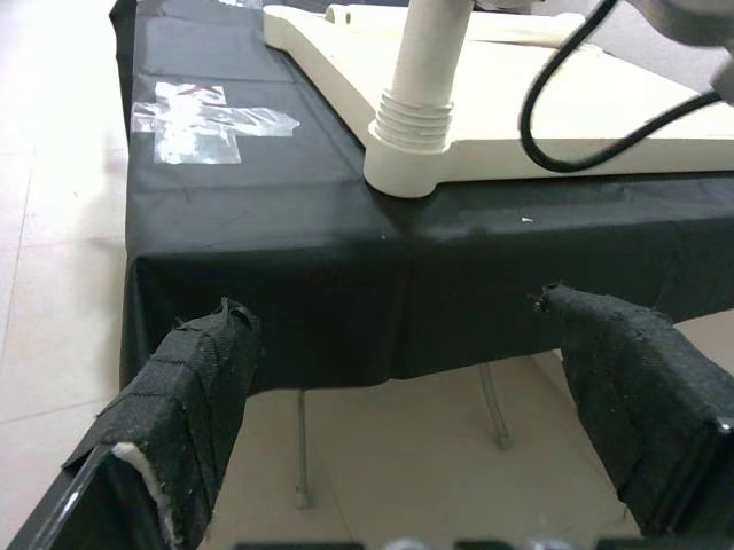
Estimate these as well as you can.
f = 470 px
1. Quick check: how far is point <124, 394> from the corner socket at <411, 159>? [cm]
roughly 26.2 cm
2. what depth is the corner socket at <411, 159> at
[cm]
It's about 30.5 cm away.
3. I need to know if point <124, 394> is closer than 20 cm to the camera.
yep
